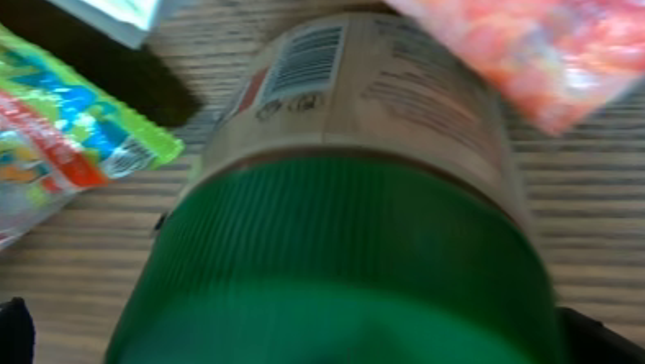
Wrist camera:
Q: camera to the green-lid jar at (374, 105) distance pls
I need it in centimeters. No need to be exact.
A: around 8cm
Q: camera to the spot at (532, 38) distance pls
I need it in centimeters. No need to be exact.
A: around 9cm
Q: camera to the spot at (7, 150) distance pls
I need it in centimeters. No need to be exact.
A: around 14cm
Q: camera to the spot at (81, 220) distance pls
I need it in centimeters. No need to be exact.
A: around 18cm
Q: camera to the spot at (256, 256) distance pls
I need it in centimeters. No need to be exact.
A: around 6cm
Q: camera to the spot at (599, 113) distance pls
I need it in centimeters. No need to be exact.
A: around 13cm
